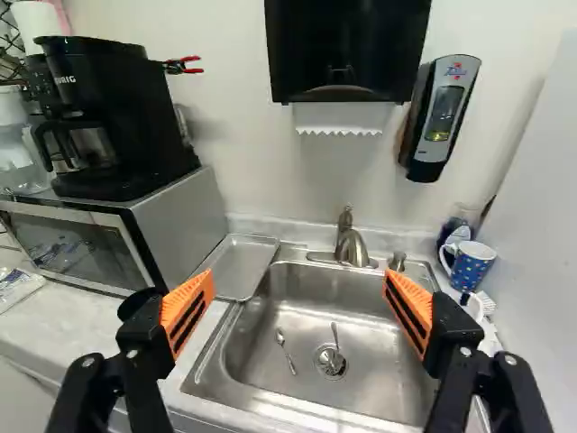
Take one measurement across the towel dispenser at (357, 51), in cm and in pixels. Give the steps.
Actual size: about 28.7 cm
Edge pixels: (268, 51), (420, 51)
Size in the image = 420 - 268 = 152 px
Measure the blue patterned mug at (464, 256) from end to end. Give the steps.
Actual size: about 13.9 cm
Edge pixels: (449, 280), (475, 241)
Size in the image = sqrt((475 - 449)^2 + (280 - 241)^2) = 47 px
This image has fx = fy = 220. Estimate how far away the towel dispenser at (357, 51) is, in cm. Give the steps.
Distance from the camera = focal length * actual size / size in the image = 220 * 28.7 / 152 = 41.5 cm
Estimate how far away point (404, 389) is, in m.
0.62
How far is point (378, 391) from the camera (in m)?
0.63
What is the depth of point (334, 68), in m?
0.42
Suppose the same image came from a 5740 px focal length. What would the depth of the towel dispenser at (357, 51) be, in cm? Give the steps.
Distance from the camera = focal length * actual size / size in the image = 5740 * 28.7 / 152 = 1083.8 cm
